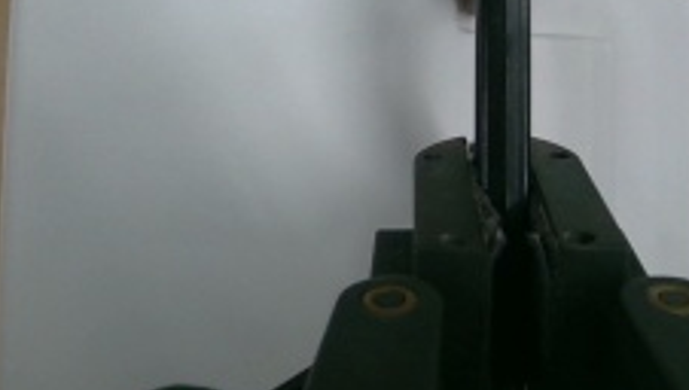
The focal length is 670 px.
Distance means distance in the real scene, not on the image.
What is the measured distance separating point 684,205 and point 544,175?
99mm

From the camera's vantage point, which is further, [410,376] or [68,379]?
[68,379]

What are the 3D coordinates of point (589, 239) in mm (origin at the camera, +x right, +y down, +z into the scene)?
(30, 5, 78)

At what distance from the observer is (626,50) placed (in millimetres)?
167

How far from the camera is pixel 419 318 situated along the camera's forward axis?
0.232 ft

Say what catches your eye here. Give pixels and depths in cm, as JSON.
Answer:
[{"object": "lid", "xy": [248, 95], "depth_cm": 16.2}]

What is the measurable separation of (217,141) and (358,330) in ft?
0.336

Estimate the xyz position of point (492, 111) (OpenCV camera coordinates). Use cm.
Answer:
(2.1, -1.2, 9.3)

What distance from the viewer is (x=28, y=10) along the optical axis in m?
0.167

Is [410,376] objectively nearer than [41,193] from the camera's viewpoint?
Yes

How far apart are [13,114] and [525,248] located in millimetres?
134

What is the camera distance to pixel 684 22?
16.8 centimetres

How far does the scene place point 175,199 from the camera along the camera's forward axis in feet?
0.544

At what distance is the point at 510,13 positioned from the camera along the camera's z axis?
9.1 centimetres

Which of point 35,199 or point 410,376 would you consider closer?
point 410,376

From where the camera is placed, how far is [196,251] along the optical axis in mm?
166

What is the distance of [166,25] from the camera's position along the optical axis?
0.162 metres
